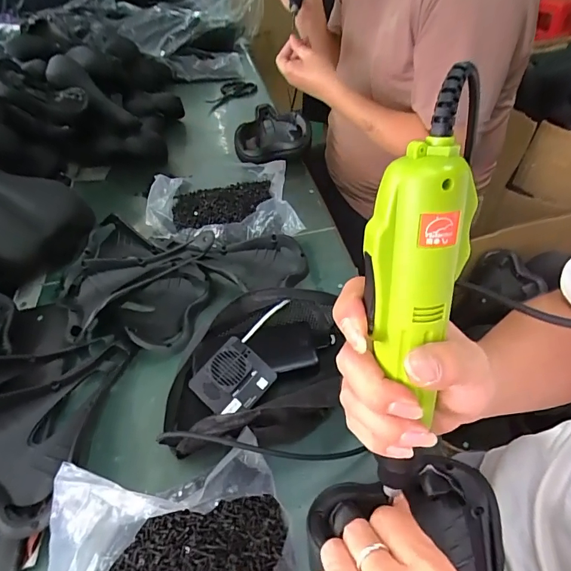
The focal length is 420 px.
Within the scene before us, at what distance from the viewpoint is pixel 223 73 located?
1286 mm

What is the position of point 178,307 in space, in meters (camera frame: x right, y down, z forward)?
(-0.160, 0.033, 0.631)

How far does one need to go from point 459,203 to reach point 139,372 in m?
0.480

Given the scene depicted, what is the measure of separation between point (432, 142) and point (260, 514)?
0.367m

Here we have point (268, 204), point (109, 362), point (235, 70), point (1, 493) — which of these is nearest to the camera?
point (1, 493)

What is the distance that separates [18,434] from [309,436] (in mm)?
315

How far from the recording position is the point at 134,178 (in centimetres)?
96.2

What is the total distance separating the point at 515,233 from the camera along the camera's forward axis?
992mm

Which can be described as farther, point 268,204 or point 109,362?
point 268,204

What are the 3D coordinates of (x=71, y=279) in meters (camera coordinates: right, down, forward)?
(-0.318, -0.008, 0.628)

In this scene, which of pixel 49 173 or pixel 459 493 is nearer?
pixel 459 493

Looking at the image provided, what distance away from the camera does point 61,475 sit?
0.401 meters

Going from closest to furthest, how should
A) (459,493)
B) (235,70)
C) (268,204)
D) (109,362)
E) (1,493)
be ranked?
(459,493), (1,493), (109,362), (268,204), (235,70)

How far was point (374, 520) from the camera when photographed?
0.927ft

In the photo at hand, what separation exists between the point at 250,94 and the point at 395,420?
3.736ft

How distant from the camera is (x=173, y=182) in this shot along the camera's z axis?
30.23 inches

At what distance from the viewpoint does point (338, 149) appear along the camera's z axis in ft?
2.977

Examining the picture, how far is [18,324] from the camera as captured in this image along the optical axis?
0.622m

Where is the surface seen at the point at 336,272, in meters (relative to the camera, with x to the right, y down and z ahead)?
(0.082, -0.021, 0.677)

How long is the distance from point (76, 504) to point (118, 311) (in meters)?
0.286

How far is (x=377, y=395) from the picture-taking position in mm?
244

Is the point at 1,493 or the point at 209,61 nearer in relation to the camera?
the point at 1,493

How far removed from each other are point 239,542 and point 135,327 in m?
0.300
